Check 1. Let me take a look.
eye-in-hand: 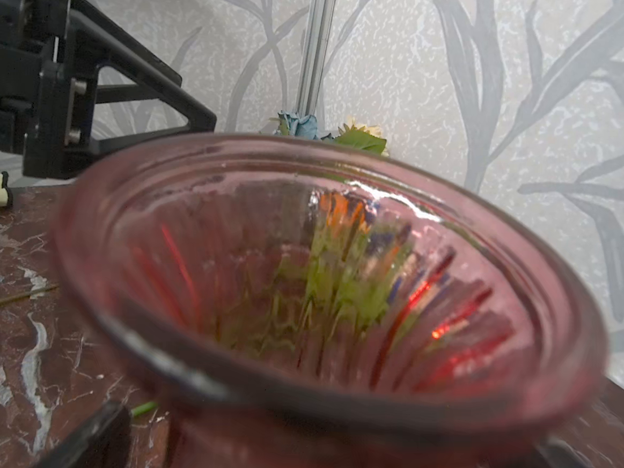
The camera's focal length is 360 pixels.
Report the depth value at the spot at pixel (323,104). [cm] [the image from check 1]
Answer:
Roughly 75.0 centimeters from the viewpoint.
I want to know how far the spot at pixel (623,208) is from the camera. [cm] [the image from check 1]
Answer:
About 40.0 centimeters.
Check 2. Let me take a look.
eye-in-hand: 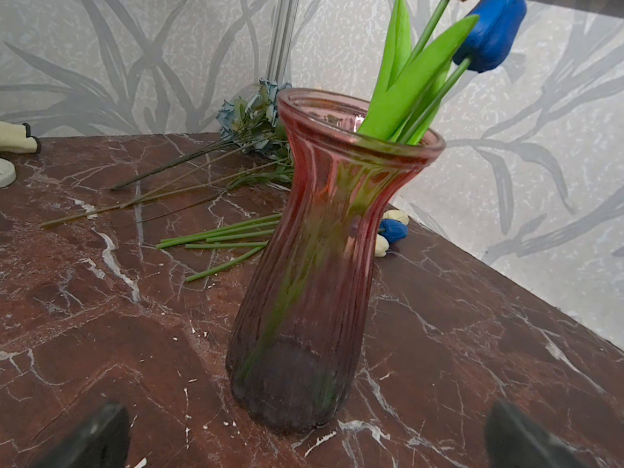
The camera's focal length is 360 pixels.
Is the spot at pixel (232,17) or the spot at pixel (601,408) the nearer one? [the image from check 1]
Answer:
The spot at pixel (601,408), I think.
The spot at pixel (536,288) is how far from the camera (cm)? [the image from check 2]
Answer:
Roughly 58.4 centimeters from the viewpoint.
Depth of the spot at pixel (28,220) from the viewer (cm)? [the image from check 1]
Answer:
The spot at pixel (28,220) sits about 42.2 centimeters away.
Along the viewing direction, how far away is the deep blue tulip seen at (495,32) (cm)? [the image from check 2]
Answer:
That's 20.0 centimeters.
